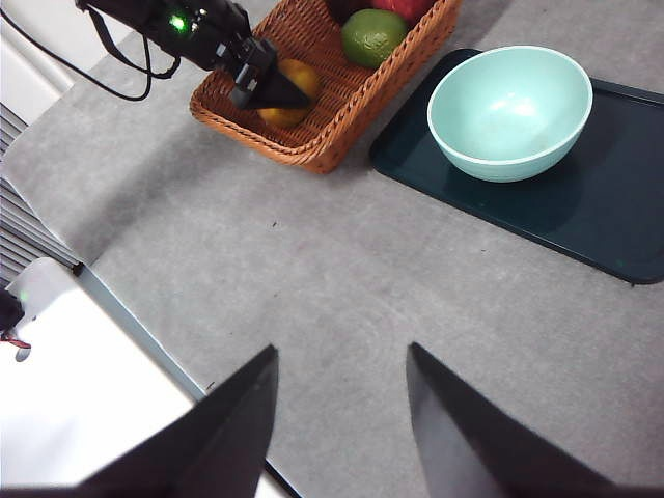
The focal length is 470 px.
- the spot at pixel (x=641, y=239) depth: 33.4 centimeters
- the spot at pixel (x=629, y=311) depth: 31.8 centimeters
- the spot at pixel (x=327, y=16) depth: 55.1 centimeters
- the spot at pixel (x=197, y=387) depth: 39.8 centimeters
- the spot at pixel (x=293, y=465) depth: 33.9 centimeters
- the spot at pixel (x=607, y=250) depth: 33.7 centimeters
